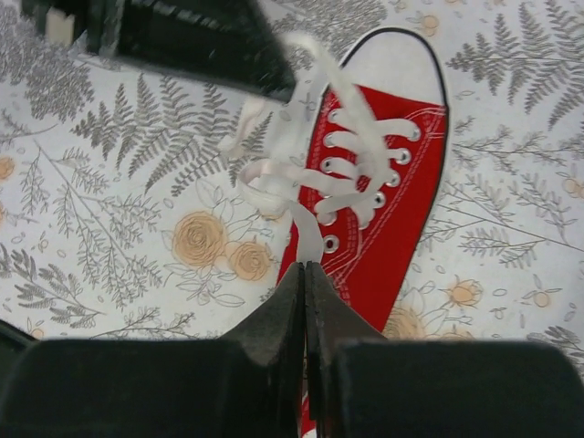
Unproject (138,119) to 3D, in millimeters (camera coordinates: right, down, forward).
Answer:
(-117, -76, 305)

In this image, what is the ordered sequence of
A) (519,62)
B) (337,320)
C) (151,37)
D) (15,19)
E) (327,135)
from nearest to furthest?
1. (337,320)
2. (151,37)
3. (327,135)
4. (519,62)
5. (15,19)

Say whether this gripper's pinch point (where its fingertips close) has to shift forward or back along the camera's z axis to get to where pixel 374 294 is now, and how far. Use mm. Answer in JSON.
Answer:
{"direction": "forward", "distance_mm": 68}

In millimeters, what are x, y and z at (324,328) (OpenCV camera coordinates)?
(7, 23, 84)

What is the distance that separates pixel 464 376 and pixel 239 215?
0.256 m

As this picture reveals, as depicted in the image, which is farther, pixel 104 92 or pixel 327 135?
pixel 104 92

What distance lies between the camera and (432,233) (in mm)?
259

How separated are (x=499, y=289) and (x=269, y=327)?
8.39 inches

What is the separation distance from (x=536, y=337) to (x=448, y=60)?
19.5 cm

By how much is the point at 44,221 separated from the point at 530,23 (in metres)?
0.384

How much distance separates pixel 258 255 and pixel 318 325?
0.190m

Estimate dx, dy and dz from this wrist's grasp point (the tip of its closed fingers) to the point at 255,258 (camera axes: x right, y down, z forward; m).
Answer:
(-0.031, 0.008, 0.126)

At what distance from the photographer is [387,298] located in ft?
0.738

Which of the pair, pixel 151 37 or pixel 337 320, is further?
pixel 151 37

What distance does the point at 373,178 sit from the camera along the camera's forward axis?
0.715ft

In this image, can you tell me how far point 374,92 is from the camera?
0.234 metres

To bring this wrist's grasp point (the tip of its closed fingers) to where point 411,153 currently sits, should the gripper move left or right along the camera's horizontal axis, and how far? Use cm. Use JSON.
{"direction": "right", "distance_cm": 6.4}

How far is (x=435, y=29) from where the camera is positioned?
11.04 inches

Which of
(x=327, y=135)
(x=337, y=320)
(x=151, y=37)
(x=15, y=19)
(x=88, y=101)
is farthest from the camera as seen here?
(x=15, y=19)

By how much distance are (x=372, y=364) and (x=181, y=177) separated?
27.8cm

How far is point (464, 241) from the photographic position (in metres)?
0.255

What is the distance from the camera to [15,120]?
0.322 meters

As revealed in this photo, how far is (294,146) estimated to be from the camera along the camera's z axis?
28.3cm

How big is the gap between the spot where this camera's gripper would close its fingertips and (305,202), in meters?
0.081

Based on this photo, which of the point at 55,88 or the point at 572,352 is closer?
the point at 572,352

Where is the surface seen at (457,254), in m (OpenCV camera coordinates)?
(0.109, 0.023, 0.254)

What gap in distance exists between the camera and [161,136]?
0.984 ft
